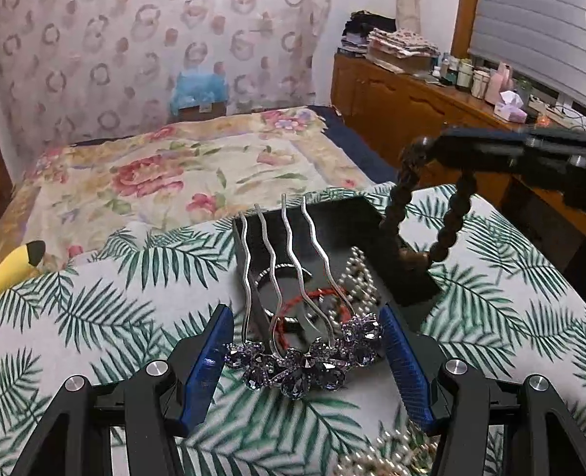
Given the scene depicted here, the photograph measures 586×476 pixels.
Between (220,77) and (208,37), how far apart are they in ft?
0.97

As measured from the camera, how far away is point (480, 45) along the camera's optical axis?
126.6cm

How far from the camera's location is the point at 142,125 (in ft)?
5.61

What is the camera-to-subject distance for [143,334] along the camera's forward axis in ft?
0.72

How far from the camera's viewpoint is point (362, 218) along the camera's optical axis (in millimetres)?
282

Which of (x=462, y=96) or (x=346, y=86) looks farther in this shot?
(x=346, y=86)

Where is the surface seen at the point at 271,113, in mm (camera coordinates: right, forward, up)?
(-108, 1349, 595)

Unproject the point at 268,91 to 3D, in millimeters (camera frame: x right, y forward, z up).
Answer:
(-178, 1890, 1010)

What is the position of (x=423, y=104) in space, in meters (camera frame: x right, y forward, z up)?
(0.672, 1.344, 0.694)

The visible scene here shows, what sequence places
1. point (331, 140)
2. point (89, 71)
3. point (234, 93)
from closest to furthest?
point (331, 140)
point (89, 71)
point (234, 93)

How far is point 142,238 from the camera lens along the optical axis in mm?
610

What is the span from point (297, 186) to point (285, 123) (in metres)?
0.52

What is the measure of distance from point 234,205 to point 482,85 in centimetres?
142.7

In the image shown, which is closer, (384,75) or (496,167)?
(496,167)

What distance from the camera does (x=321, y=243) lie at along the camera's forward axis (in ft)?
0.94

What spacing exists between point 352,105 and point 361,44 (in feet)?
1.48

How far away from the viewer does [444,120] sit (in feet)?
4.11

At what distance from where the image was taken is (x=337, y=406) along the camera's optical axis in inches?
7.49

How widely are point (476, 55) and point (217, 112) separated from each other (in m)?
1.67

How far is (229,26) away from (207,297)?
1917 millimetres

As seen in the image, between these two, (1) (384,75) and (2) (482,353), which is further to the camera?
(1) (384,75)

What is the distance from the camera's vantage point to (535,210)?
1.18 metres

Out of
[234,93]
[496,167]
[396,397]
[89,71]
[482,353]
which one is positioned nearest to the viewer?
[496,167]
